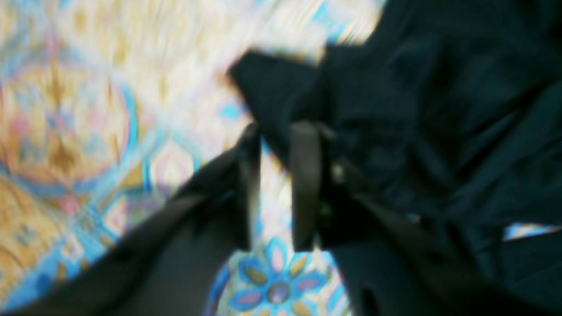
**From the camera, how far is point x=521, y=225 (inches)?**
9.3

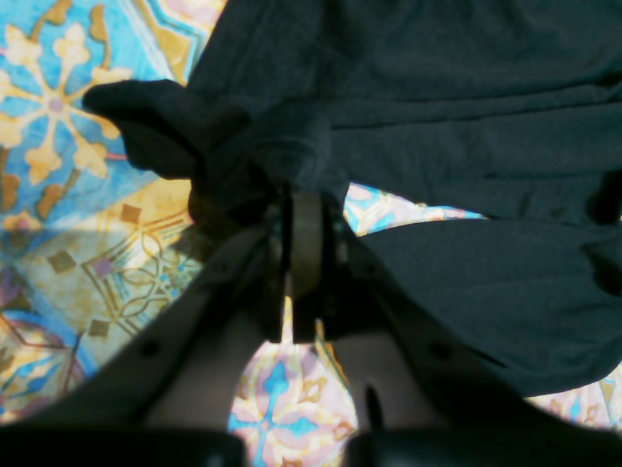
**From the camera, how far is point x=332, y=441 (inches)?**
7.7

